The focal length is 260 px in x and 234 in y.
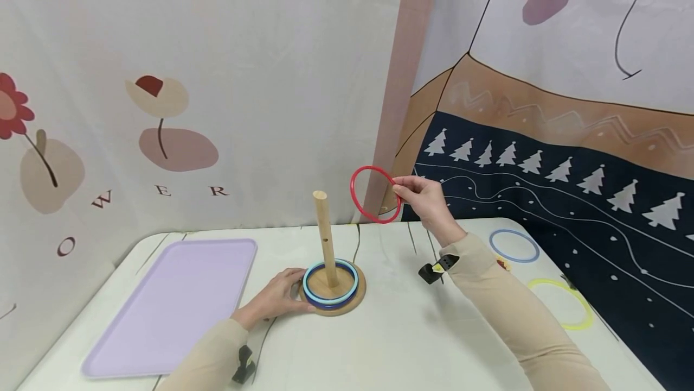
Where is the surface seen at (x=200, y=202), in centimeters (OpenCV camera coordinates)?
(-37.0, 2.0, 60.6)

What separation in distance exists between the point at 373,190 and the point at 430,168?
153 mm

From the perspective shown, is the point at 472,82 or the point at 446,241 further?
the point at 472,82

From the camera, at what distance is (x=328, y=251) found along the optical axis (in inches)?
17.61

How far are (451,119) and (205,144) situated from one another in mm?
510

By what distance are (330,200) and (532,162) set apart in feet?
1.582

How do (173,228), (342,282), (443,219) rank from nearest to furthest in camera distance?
(443,219) → (342,282) → (173,228)

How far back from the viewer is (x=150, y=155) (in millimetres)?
516

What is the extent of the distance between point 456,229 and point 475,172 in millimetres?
321

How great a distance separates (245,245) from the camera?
0.618 meters

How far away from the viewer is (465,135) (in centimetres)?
56.5

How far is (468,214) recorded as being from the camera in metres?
0.730

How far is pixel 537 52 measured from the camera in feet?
1.477

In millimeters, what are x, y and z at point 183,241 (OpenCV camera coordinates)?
(-428, 127, 633)

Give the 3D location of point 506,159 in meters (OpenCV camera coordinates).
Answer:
(0.359, -0.093, 0.610)

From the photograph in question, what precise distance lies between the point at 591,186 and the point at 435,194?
399mm

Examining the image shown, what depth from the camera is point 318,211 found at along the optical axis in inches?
14.88

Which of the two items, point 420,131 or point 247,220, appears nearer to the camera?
point 420,131

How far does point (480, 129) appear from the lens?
0.553m

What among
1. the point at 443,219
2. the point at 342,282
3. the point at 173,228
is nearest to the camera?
the point at 443,219

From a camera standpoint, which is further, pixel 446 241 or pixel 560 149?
pixel 560 149

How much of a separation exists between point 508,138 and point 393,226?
355 millimetres

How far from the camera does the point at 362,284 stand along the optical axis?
534mm
